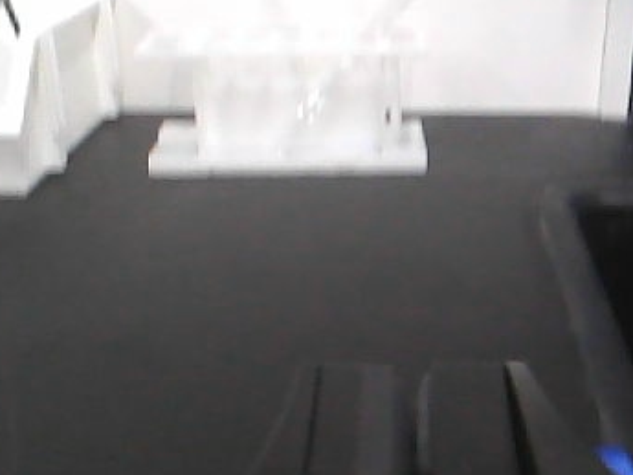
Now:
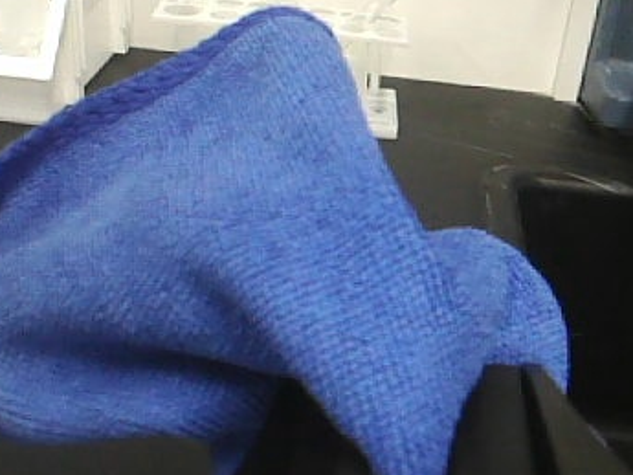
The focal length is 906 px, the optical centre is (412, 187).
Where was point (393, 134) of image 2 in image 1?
[422, 166]
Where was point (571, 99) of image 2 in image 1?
[621, 113]
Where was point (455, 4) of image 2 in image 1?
[478, 19]
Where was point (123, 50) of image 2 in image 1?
[115, 116]
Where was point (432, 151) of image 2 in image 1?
[468, 176]
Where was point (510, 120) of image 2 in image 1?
[556, 137]
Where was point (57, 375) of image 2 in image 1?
out of view
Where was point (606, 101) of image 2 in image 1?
out of view
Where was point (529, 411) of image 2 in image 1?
on the gripper
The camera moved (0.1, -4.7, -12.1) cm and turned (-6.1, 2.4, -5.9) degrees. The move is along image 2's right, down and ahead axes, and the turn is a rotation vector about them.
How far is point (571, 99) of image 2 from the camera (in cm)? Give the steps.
Same point in image 1: (621, 113)
Lens distortion: small
Without the rotation = (621, 113) rotated by (6.1, -2.4, 5.9) degrees = (595, 36)
Disparity in y = 36 - 99 = -63 px
Pixels from centre = 36 - 187 = -151 px
Depth = (focal length × move down - pixels from centre × move ahead) / disparity = (906 × (-4.7) - (-151) × (-12.1)) / (-63) = (-4258.2 - 1827.1) / (-63) = -6085.3 / (-63) = 96.6 cm
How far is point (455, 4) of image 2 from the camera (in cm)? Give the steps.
Same point in image 1: (478, 19)
Lens distortion: small
Without the rotation = (478, 19) rotated by (6.1, -2.4, 5.9) degrees = (464, -76)
Disparity in y = -76 - 4 = -80 px
Pixels from centre = -76 - 187 = -263 px
Depth = (focal length × move down - pixels from centre × move ahead) / disparity = (906 × (-4.7) - (-263) × (-12.1)) / (-80) = (-4258.2 - 3182.3) / (-80) = -7440.5 / (-80) = 93.0 cm
